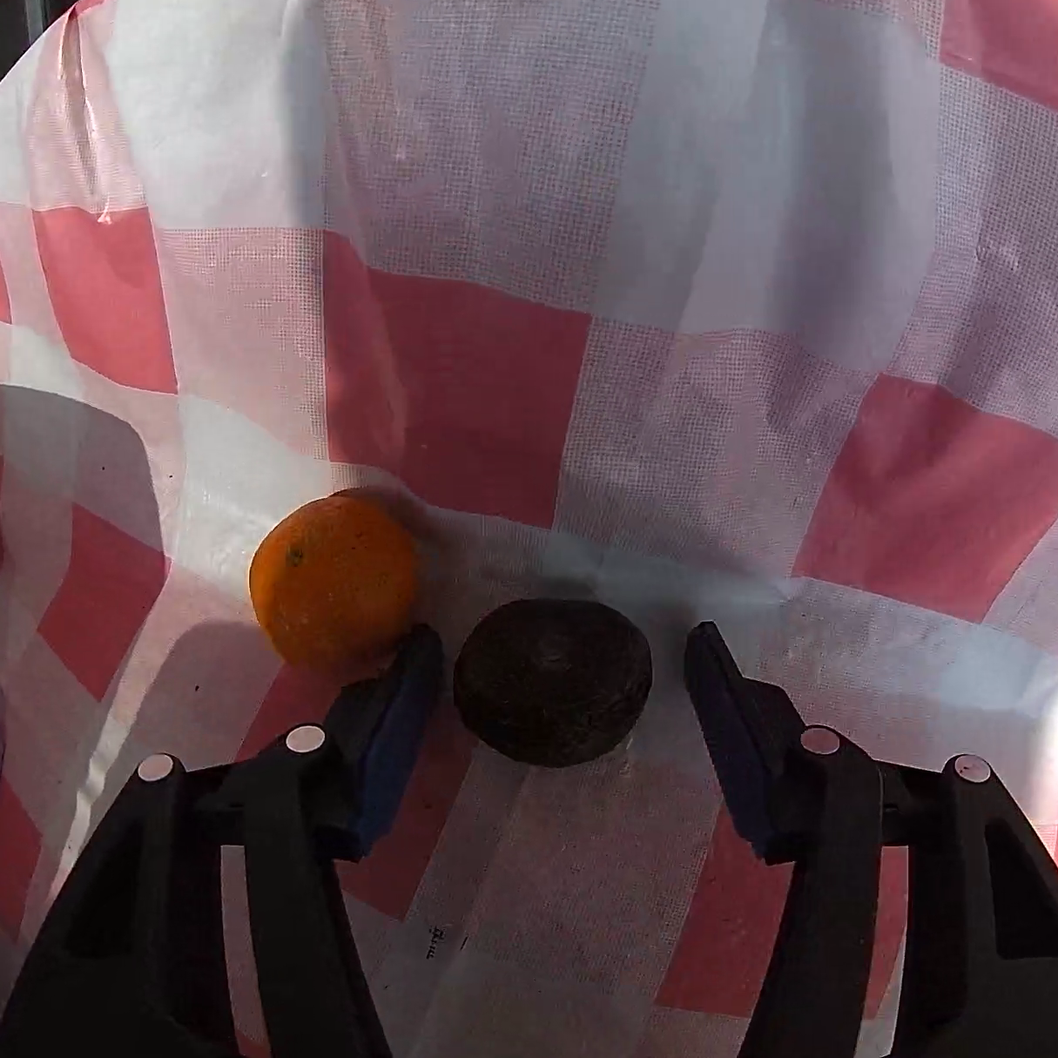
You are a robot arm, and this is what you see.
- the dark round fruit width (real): 4 centimetres
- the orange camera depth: 10 centimetres
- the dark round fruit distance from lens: 10 centimetres
